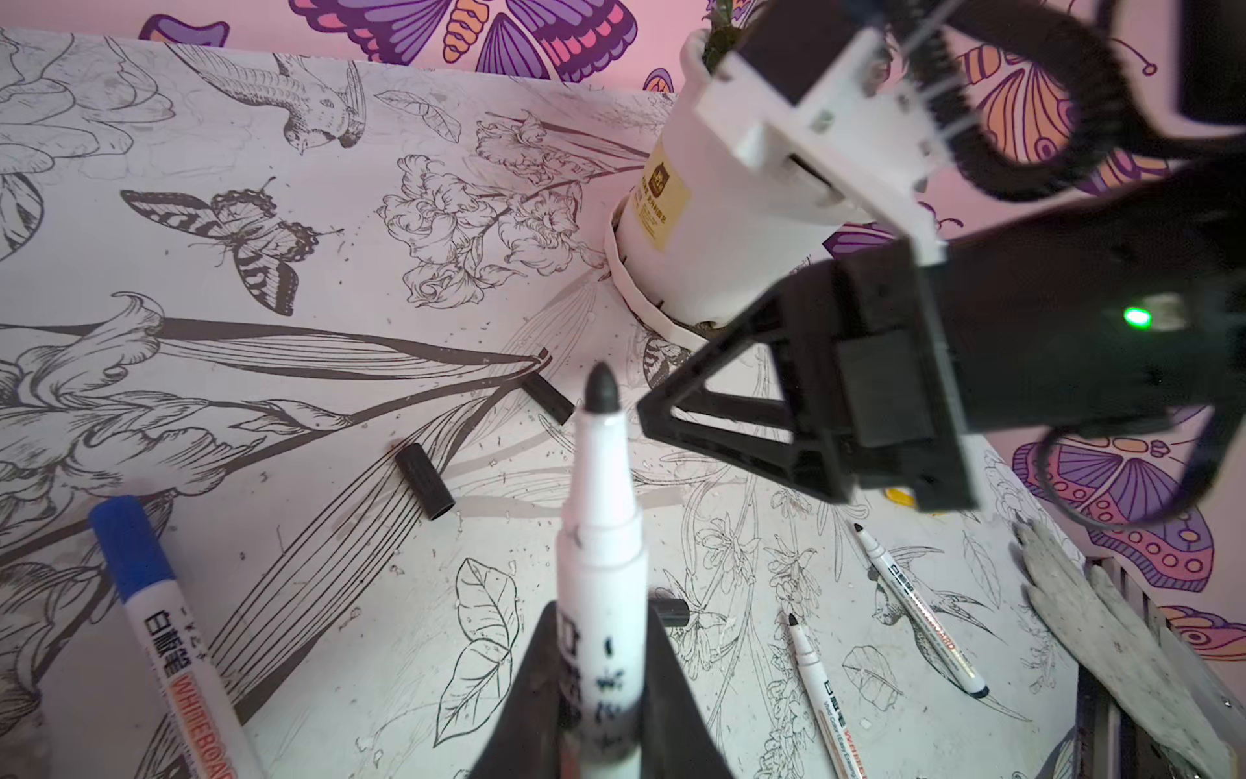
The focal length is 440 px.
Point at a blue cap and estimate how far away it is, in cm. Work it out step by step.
Position in the image: (132, 550)
Edges: (108, 500), (147, 586)
Size in pixels = √((147 − 108)² + (586 − 500)²) = 94 px
True size ≈ 3.4 cm
Distance from the camera = focal length × true size / size in pixels = 440 × 3.4 / 94 = 15.9 cm
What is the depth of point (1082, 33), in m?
0.102
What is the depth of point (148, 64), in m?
0.263
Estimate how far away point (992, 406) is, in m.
0.118
